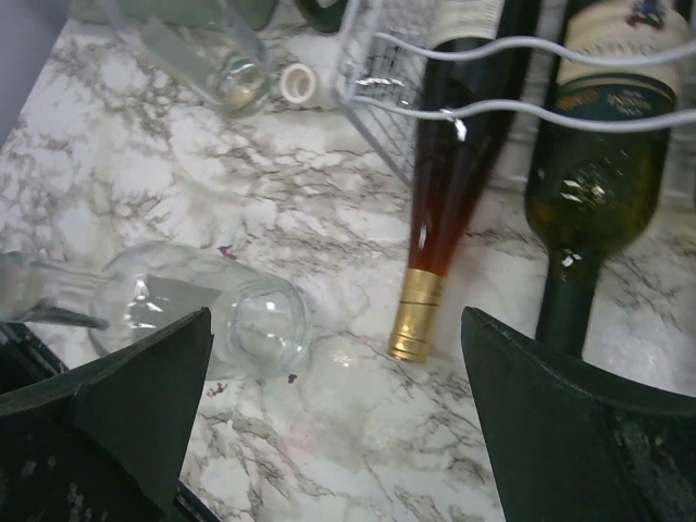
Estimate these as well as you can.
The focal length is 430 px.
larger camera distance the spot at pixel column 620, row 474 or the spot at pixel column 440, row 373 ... the spot at pixel column 440, row 373
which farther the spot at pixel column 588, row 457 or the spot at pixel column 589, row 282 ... the spot at pixel column 589, row 282
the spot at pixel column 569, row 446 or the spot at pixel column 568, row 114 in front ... the spot at pixel column 569, row 446
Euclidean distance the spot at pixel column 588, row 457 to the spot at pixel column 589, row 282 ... 20 cm
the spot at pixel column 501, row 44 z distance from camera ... 23 cm
